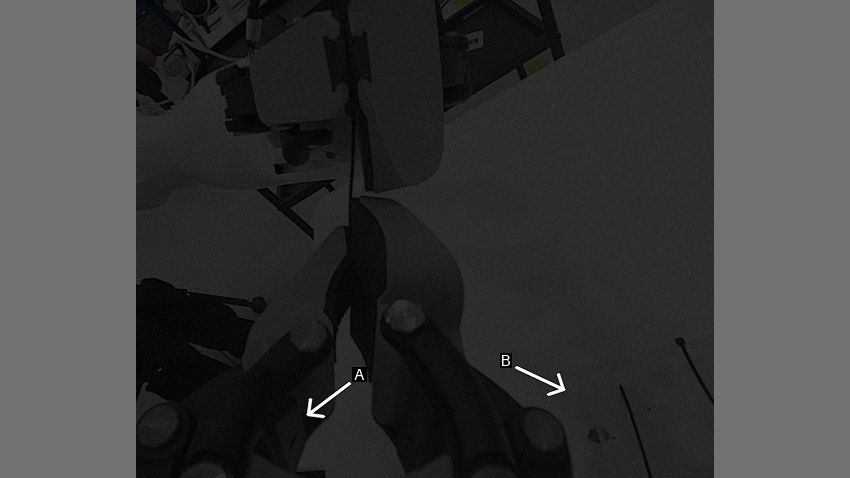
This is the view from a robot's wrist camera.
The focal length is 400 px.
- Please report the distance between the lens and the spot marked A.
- 82 millimetres.
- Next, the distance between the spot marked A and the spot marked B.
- 297 millimetres or so.
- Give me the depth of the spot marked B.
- The camera is 337 millimetres from the spot marked B.
